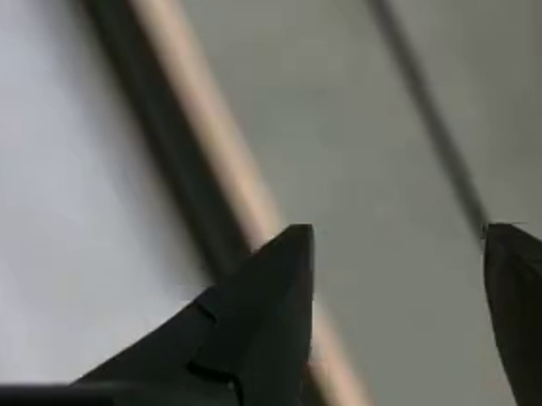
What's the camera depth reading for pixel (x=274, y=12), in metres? 1.42 m
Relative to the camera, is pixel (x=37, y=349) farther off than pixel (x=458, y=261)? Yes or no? no
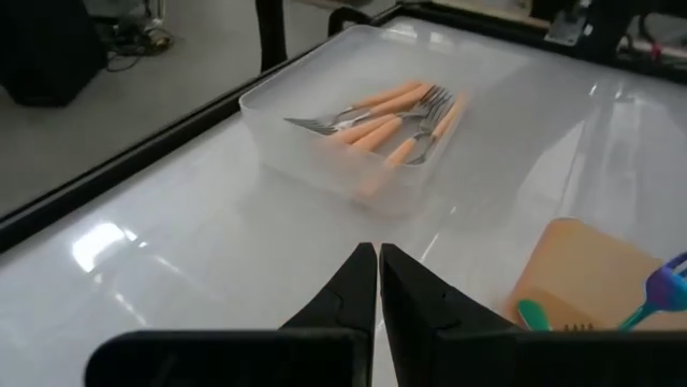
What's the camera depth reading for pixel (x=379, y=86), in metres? 0.48 m
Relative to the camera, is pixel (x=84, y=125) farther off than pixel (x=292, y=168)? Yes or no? yes
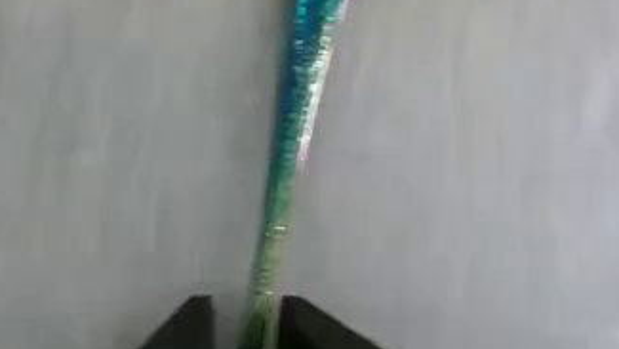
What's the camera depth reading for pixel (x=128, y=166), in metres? 0.10 m
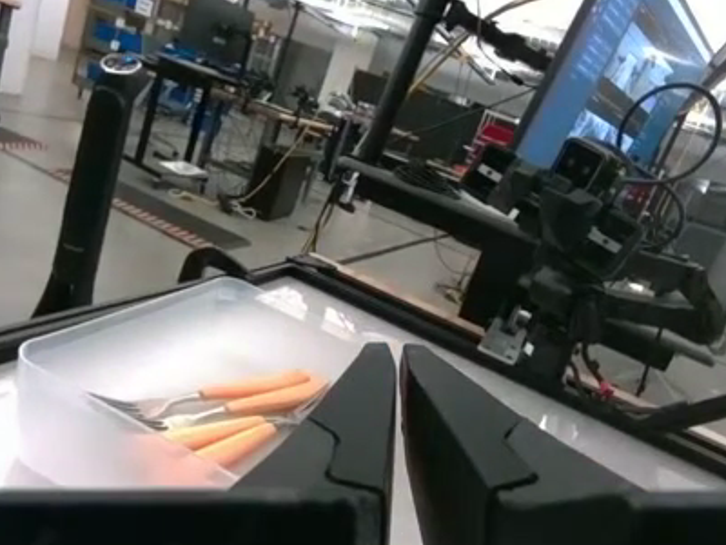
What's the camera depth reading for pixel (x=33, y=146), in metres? 4.26 m
